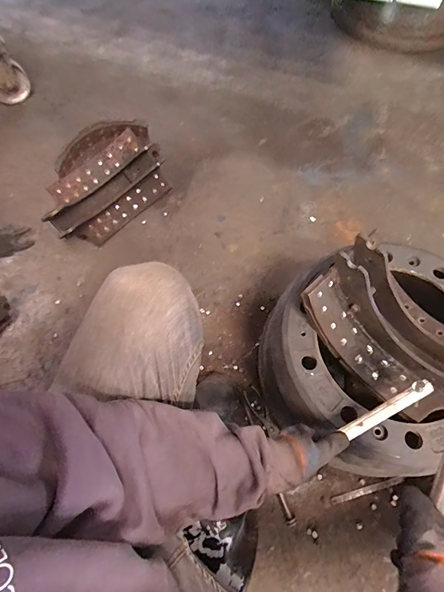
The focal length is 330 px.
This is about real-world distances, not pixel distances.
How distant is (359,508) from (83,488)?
663 millimetres

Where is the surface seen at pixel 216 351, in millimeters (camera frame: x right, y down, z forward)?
(-14, 145, 854)

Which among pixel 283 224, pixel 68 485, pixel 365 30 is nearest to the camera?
pixel 68 485

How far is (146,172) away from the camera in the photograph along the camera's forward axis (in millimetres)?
967

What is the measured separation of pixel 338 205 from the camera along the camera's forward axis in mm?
1024

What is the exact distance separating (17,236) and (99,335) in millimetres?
788

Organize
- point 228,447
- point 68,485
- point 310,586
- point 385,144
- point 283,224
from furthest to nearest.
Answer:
1. point 385,144
2. point 283,224
3. point 310,586
4. point 228,447
5. point 68,485

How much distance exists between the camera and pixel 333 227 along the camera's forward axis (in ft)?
3.273

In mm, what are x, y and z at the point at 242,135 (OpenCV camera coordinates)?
(71, -565, 1162)

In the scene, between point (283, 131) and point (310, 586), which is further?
point (283, 131)

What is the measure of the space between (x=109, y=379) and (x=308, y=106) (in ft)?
3.994

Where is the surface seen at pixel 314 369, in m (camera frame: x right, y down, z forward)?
(0.162, 0.128, 0.575)

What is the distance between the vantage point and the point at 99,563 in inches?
9.70

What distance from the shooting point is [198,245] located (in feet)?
3.257

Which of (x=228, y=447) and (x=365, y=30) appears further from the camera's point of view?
(x=365, y=30)

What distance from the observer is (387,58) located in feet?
4.379

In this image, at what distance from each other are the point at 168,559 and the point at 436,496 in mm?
311

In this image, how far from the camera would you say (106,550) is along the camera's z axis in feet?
0.850

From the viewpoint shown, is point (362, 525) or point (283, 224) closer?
point (362, 525)

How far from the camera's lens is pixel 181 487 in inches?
14.38

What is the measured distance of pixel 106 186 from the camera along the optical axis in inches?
37.60

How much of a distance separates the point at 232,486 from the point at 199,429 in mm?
78

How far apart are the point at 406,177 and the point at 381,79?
0.488 m
